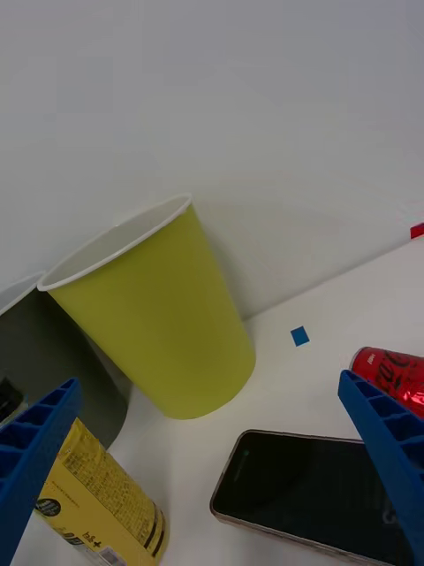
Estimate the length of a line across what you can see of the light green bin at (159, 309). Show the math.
True size ≈ 28.6 cm
Opposite edges: (107, 230), (200, 416)
Size in the image = √((200 - 107)² + (416 - 230)²) = 208 px
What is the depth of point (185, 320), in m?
0.37
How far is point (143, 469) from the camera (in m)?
0.40
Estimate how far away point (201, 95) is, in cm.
43.2
